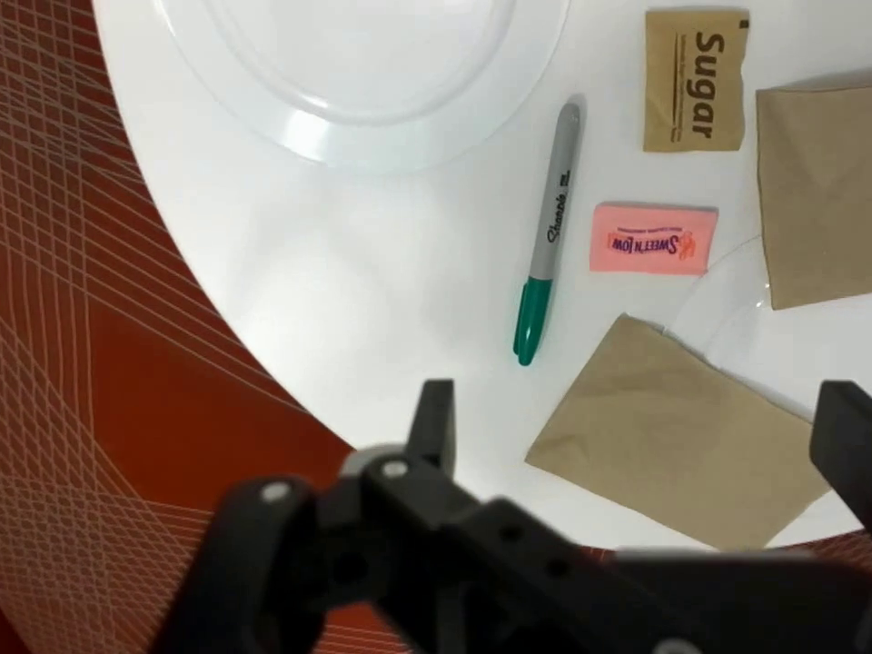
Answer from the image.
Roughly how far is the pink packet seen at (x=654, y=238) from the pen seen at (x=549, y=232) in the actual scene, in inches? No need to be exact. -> Estimated: 2 in.
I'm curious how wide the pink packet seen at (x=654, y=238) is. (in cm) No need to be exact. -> Best guess: 4 cm.
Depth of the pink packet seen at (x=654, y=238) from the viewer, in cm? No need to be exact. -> About 34 cm.
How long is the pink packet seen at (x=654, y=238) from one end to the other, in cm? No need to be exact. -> 6 cm or so.
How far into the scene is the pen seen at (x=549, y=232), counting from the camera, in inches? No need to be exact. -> It's roughly 13 in from the lens.
